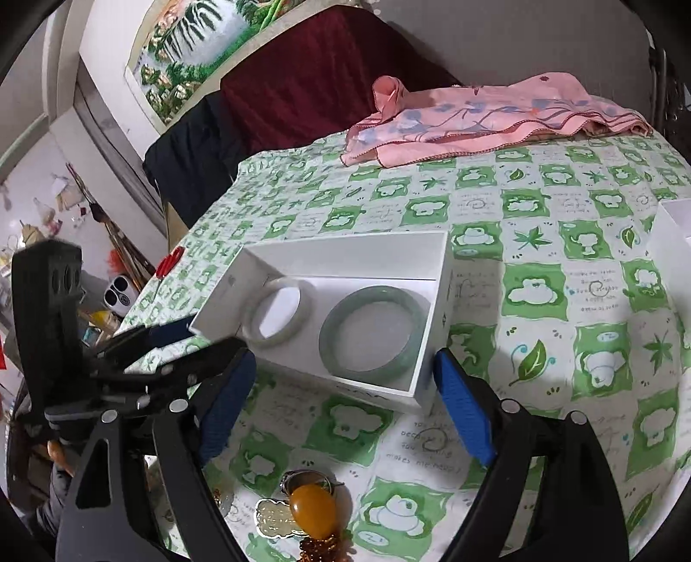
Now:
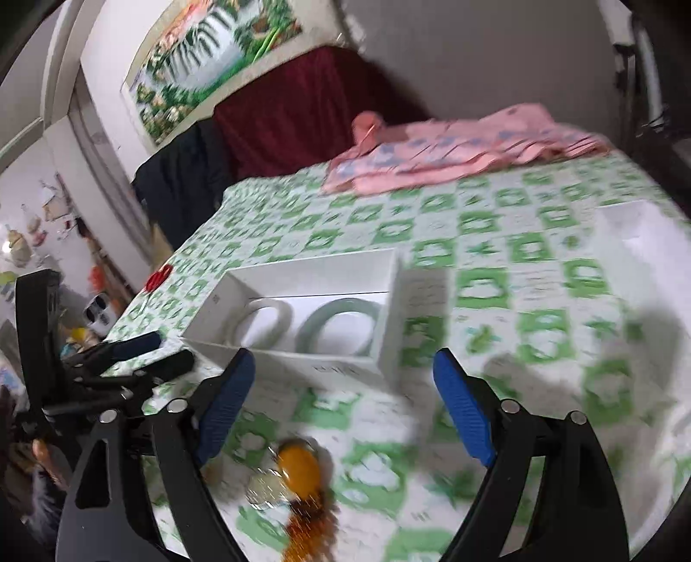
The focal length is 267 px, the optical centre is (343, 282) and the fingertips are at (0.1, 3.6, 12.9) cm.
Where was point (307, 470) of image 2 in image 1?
[321, 506]
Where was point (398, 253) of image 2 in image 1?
[441, 235]
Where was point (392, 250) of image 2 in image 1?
[430, 234]
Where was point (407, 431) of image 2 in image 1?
[439, 473]
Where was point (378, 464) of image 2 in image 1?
[401, 508]
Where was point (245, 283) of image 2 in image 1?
[262, 260]
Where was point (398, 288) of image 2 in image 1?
[441, 282]
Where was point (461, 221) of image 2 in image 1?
[504, 201]
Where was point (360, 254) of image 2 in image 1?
[389, 236]
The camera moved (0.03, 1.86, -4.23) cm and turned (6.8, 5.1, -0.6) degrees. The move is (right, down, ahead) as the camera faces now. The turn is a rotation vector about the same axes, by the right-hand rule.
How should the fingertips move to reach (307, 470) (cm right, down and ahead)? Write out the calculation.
In image 1: (321, 506)
Lens distortion: too large to triangulate
Estimated depth ≈ 12.4 cm
Right of the camera ≈ -2.0 cm
Down from the camera ≈ 10.7 cm
Offset = (right, down, depth) - fingertips = (-2.0, 10.7, 12.4) - (0.1, 3.6, 12.9) = (-2.1, 7.1, -0.5) cm
Would closing now pinch that exact spot? no
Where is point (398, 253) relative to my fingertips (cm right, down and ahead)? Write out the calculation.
In image 1: (441, 235)
Lens distortion: small
Without the rotation = (441, 235) rotated by (-6.8, -5.1, 0.6) degrees = (414, 269)
Parallax in x = 414 - 398 = 16 px
Pixels from centre = 414 - 343 = 71 px
Depth = (focal length · move right - pixels from centre · move ahead) / parallax = (267 · 0.03 - 71 · (-4.23)) / 16 = (8.01 - (-300.33)) / 16 = 308.34 / 16 = 19.3 cm
Right of the camera = (x - centre x) · depth / focal length = (398 - 343) · 19.3 / 267 = 4.0 cm
Down from the camera = (y - centre y) · depth / focal length = (253 - 282) · 19.3 / 267 = -2.1 cm
Offset = (right, down, depth) - fingertips = (4.0, -2.1, 19.3) - (0.1, 3.6, 12.9) = (3.9, -5.7, 6.4) cm
Would closing now pinch that exact spot? no
